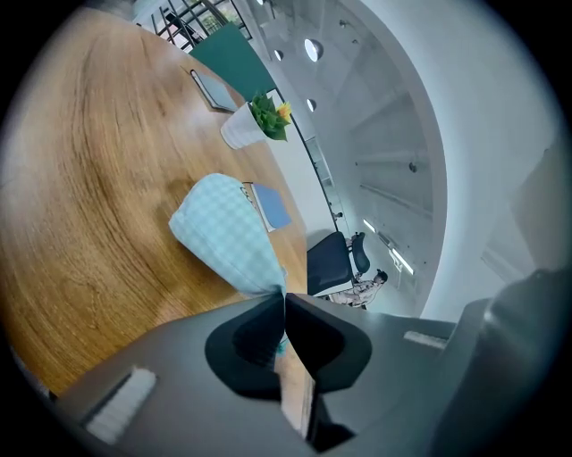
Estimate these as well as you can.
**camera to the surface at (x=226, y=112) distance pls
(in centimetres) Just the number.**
35.4

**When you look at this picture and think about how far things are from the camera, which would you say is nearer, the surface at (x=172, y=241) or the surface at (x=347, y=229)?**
surface at (x=172, y=241)

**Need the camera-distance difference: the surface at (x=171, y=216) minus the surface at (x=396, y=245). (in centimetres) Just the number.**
-361.9

